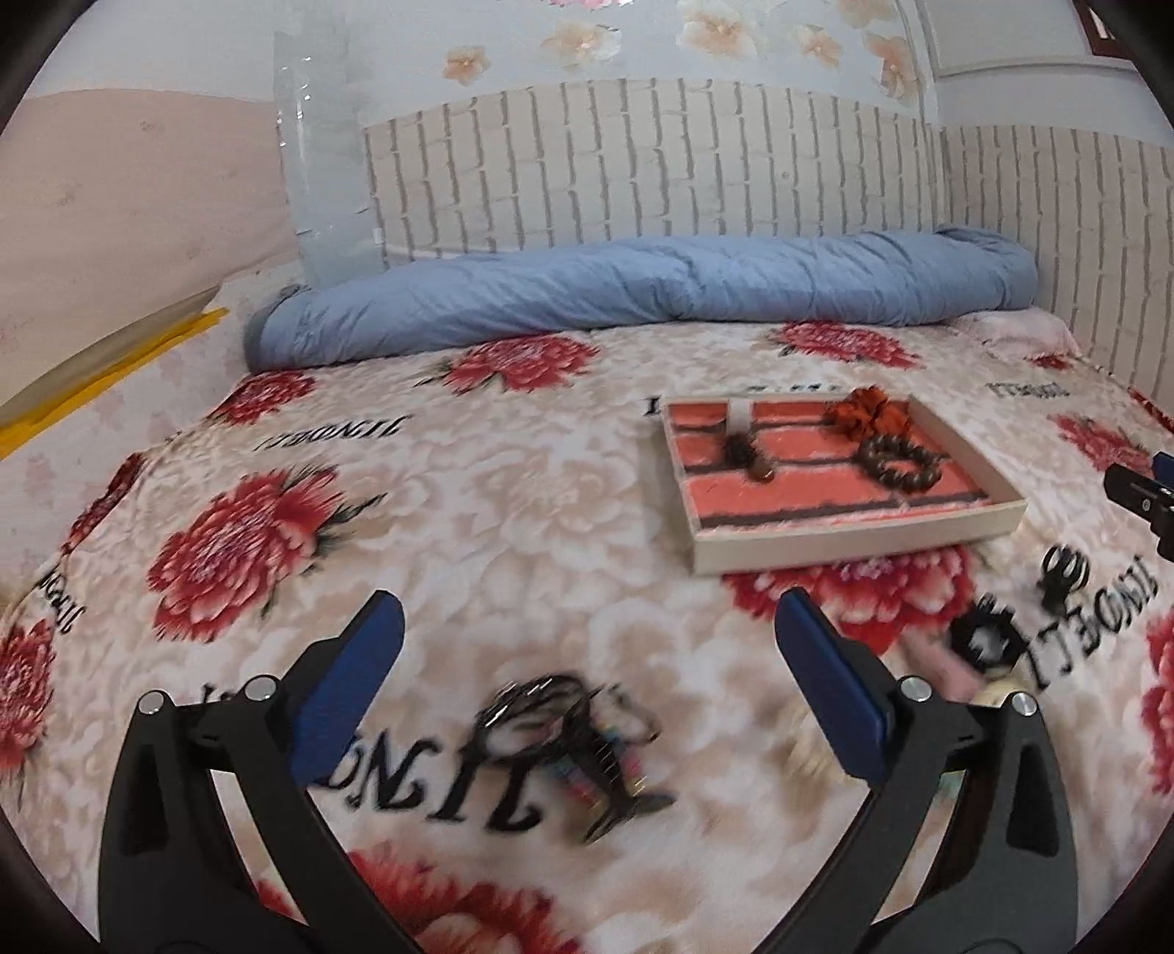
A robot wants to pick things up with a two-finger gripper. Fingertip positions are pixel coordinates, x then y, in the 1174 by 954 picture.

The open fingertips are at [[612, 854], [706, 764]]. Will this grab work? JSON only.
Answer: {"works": false, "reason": "slips"}

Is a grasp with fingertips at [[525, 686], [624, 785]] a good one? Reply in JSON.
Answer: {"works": false, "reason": "finger_hits_object"}

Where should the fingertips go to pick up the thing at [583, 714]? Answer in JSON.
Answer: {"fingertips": [[525, 778], [616, 700]]}

